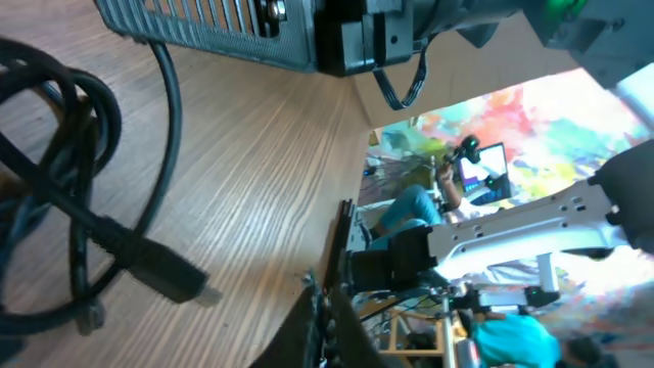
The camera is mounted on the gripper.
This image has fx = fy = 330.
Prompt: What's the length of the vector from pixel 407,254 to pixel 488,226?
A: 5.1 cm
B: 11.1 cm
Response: B: 11.1 cm

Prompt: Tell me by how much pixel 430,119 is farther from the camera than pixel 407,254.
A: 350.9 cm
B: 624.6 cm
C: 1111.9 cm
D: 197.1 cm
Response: D: 197.1 cm

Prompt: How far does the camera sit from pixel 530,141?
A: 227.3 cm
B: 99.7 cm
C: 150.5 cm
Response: A: 227.3 cm

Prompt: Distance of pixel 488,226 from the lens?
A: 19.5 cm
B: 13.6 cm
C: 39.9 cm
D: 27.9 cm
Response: C: 39.9 cm

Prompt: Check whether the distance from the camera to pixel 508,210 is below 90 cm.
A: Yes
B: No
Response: A: Yes

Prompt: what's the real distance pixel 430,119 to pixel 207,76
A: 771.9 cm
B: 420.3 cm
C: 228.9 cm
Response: C: 228.9 cm

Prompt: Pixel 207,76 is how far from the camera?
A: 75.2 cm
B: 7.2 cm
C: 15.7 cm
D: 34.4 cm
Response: D: 34.4 cm

